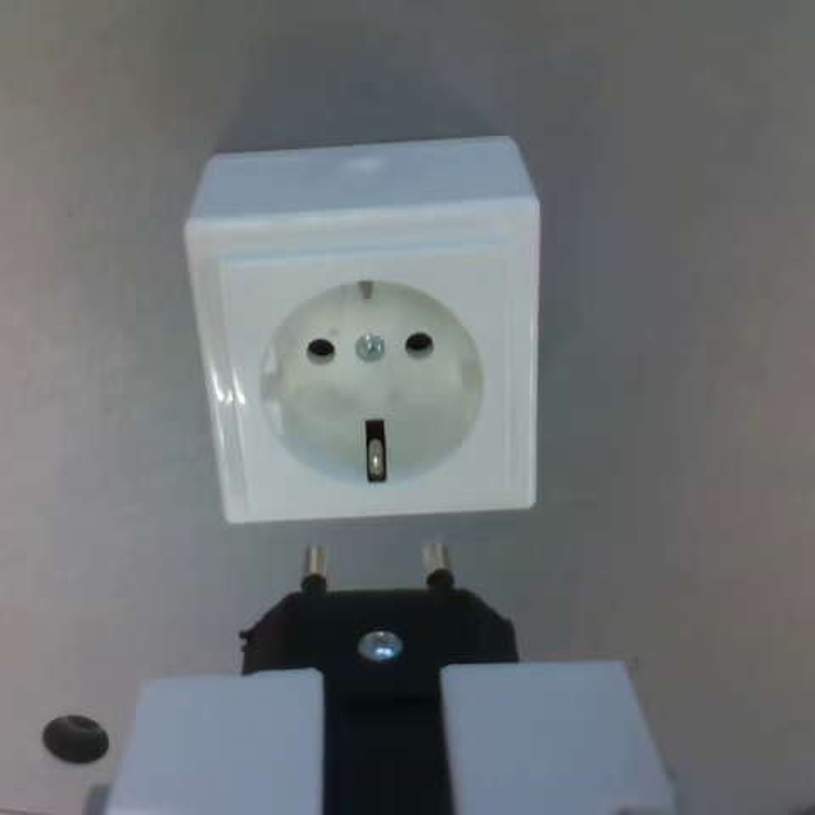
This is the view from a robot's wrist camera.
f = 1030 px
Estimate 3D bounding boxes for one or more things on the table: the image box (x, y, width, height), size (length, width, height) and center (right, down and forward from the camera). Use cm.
- white power socket: [185, 138, 355, 385]; [6.1, 5.9, 5.2]; [-0.8, -1.8, 20.7] cm

